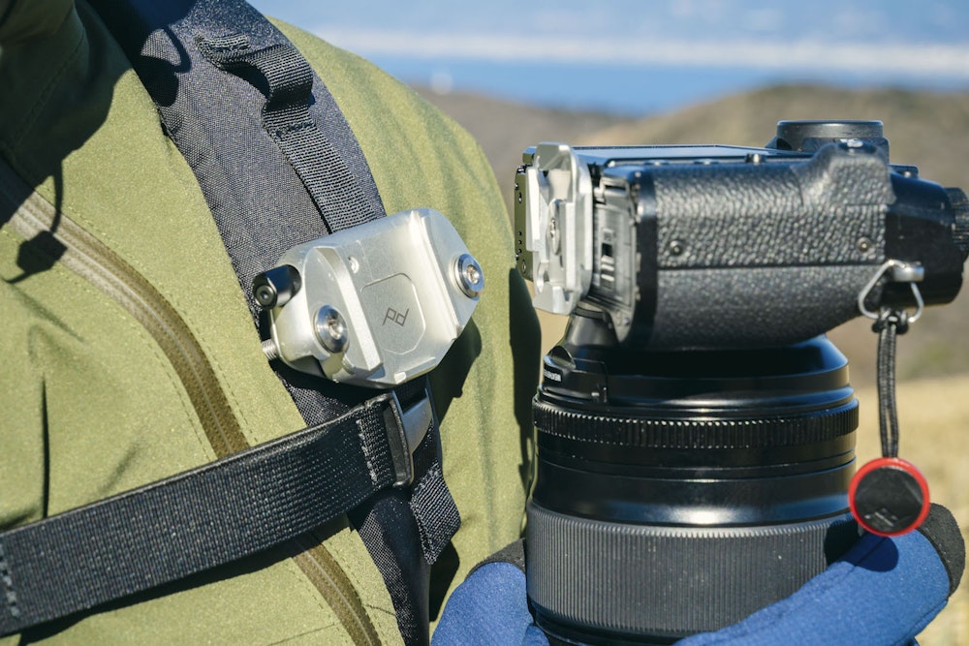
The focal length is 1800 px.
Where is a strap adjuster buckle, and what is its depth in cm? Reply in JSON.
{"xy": [407, 433], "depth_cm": 51.4}
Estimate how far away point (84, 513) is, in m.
0.468
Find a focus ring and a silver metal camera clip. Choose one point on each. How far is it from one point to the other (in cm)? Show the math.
Focus ring: at (696, 428), depth ≈ 46.3 cm
Silver metal camera clip: at (371, 299), depth ≈ 50.1 cm
Difference in the image plane ≈ 9.2 cm
Depth difference = 50.1 - 46.3 = 3.8 cm
Straight-line distance = √(difference in the image plane² + depth difference²) = √(9.2² + 3.8²) = 10.0 cm
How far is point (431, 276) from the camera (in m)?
0.519
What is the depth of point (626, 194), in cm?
44.2
